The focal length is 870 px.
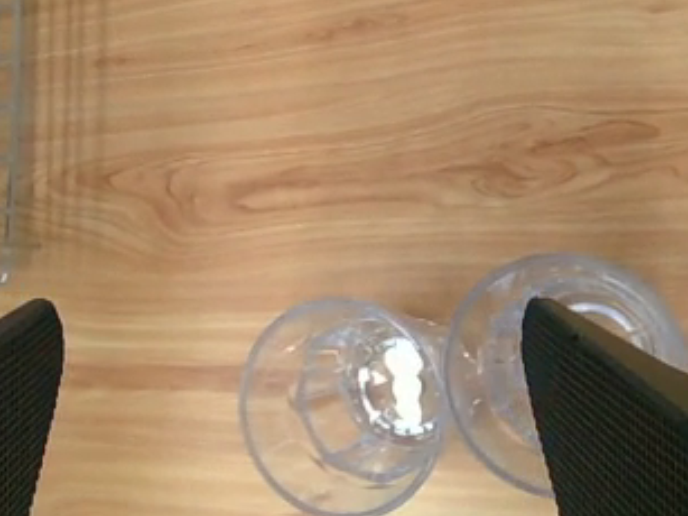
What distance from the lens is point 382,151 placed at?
1.379 ft

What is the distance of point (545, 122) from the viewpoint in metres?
0.392

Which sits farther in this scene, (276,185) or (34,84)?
(34,84)

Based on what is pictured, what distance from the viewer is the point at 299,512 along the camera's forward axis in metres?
0.432

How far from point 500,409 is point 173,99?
23.4cm

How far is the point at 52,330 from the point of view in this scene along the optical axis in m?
0.146

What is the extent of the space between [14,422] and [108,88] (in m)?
0.385

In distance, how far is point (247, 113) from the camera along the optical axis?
1.470 ft

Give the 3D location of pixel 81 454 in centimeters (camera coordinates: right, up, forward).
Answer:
(-14.6, -10.9, 48.1)

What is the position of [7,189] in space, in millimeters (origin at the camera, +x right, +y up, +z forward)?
(-200, 41, 503)

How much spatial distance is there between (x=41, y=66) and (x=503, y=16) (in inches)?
10.73

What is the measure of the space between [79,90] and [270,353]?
192mm

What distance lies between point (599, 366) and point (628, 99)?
0.290m

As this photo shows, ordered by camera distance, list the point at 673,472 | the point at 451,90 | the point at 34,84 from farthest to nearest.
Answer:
the point at 34,84 > the point at 451,90 > the point at 673,472

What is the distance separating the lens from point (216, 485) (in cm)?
44.9

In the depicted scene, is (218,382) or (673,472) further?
(218,382)

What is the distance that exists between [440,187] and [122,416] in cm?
21.3

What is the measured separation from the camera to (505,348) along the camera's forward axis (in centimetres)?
39.4

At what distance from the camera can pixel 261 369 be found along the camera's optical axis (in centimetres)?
43.7

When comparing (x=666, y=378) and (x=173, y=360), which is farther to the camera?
(x=173, y=360)

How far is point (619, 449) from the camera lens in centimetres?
10.9

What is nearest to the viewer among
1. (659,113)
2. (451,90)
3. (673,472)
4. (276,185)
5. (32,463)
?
(673,472)

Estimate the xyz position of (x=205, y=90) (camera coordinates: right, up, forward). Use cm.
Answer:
(-7.5, 9.0, 45.9)
